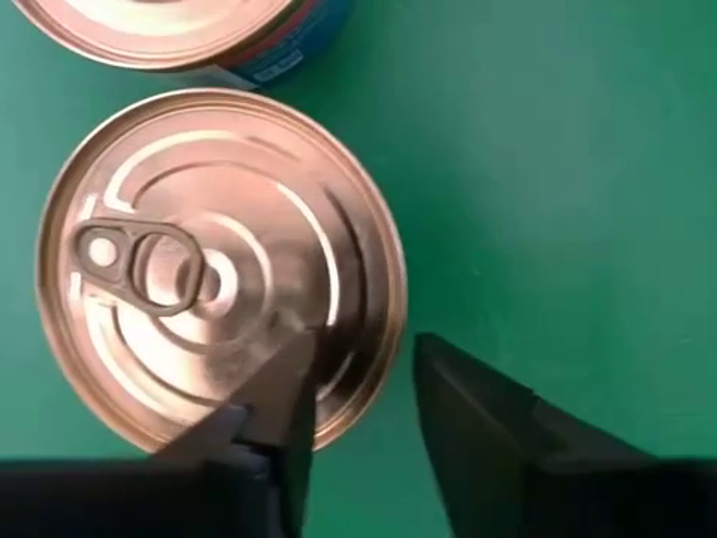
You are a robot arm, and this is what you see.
Question: Point to a bronze-lidded tin.
Answer: (221, 269)

Question: Estimate how far from the lens the surface at (492, 338) is.
Answer: The distance from the camera to the surface at (492, 338) comes out to 0.134 m.

Question: camera to the surface at (305, 44) distance pls
Answer: In this image, the depth of the surface at (305, 44) is roughly 0.113 m.

